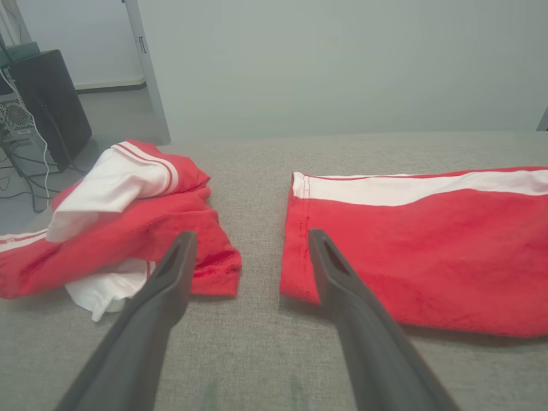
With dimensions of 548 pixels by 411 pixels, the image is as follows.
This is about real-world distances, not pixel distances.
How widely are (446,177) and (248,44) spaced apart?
54.7cm

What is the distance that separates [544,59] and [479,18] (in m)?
0.19

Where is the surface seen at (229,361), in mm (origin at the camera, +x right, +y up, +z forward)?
(-27, -96, 165)

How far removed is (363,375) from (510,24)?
83.3 cm

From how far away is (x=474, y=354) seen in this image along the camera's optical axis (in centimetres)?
16.3

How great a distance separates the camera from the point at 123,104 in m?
2.05

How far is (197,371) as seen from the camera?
16.1 centimetres

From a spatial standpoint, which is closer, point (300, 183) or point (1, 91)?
point (300, 183)

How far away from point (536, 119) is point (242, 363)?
918 mm

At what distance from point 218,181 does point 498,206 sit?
267mm

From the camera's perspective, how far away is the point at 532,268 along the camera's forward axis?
18.5cm

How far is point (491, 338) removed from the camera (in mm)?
170

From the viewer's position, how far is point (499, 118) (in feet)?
2.33

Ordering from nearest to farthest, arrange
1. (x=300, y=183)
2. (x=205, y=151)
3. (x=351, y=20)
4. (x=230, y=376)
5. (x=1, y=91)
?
1. (x=230, y=376)
2. (x=300, y=183)
3. (x=205, y=151)
4. (x=351, y=20)
5. (x=1, y=91)

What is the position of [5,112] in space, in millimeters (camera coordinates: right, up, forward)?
(-954, 336, 919)

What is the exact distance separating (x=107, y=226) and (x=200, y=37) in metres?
0.60

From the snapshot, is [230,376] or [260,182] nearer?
[230,376]

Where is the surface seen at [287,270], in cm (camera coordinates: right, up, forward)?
(0.9, -4.4, 18.6)

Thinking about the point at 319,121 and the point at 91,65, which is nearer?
the point at 319,121

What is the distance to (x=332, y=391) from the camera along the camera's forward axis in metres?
0.15

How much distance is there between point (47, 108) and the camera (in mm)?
1033

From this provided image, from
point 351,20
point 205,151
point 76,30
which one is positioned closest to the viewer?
point 205,151

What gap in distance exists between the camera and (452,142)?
0.39m
